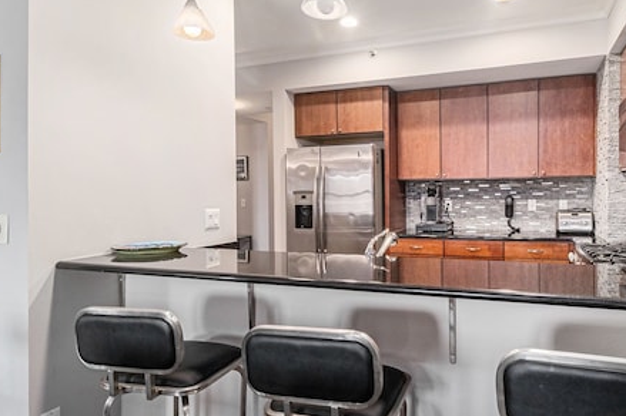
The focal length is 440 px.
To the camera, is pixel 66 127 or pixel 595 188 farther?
pixel 595 188

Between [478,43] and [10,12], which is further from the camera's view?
[478,43]

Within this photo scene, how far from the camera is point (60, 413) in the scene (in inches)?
76.8

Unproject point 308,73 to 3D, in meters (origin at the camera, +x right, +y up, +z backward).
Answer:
(-0.02, 1.27, -4.17)

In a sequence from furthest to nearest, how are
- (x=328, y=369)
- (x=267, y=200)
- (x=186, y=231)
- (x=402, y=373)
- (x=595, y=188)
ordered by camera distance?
(x=267, y=200)
(x=595, y=188)
(x=186, y=231)
(x=402, y=373)
(x=328, y=369)

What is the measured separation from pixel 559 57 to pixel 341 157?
1.97m

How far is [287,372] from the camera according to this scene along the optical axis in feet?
3.95

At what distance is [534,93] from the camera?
3699 millimetres

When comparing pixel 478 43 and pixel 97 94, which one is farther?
pixel 478 43

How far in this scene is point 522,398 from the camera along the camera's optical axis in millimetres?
927

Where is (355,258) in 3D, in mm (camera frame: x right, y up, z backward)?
(186, -210, -1839)

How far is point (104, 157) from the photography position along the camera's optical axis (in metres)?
2.08

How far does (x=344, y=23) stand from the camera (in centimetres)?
348

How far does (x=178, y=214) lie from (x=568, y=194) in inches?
134

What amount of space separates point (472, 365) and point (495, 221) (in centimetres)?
303

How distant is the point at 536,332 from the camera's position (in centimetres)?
137

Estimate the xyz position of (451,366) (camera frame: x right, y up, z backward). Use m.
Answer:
(0.48, -0.55, -1.48)

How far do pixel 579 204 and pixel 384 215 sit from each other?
5.98 feet

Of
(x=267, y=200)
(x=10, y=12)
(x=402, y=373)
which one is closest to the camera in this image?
(x=402, y=373)

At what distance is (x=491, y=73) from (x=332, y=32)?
1.39 m

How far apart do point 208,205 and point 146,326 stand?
1.26 m

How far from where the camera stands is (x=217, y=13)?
8.76ft

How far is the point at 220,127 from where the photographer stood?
271 centimetres
